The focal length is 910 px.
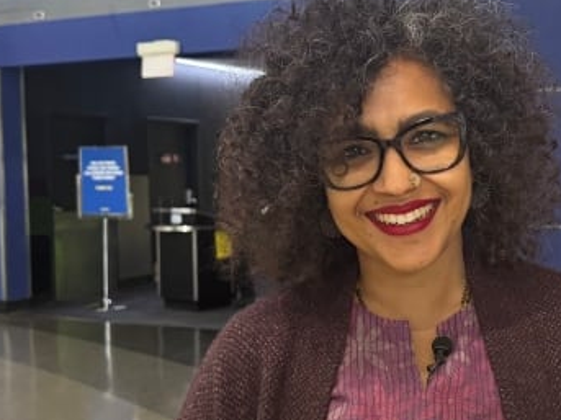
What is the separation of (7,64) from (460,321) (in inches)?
357

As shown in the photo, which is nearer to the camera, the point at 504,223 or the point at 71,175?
the point at 504,223

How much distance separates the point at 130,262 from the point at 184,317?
3.03 m

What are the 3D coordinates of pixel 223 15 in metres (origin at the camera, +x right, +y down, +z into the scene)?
(-0.50, -1.74, 8.25)

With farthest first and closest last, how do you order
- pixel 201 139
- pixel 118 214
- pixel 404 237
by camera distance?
1. pixel 201 139
2. pixel 118 214
3. pixel 404 237

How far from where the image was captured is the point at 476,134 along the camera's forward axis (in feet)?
4.02

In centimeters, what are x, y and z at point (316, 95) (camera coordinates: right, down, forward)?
(5, -15, 119)

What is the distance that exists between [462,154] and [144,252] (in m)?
11.3

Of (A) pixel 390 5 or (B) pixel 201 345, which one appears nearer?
(A) pixel 390 5

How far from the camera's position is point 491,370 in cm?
115

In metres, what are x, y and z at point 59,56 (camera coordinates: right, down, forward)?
(-2.16, -1.52, 9.29)

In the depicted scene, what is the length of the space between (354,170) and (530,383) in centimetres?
35

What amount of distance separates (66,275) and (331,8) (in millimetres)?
9842

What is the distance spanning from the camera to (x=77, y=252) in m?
10.9

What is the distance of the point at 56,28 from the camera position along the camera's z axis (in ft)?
30.4

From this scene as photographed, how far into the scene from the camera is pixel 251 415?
1174 millimetres

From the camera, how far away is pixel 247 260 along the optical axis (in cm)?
137

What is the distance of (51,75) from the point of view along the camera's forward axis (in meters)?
10.7

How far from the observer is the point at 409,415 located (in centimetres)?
113

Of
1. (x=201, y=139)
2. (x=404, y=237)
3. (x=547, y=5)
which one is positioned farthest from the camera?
(x=201, y=139)

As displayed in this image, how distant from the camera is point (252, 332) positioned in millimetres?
1216

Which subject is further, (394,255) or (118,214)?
(118,214)

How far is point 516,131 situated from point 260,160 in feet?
1.20
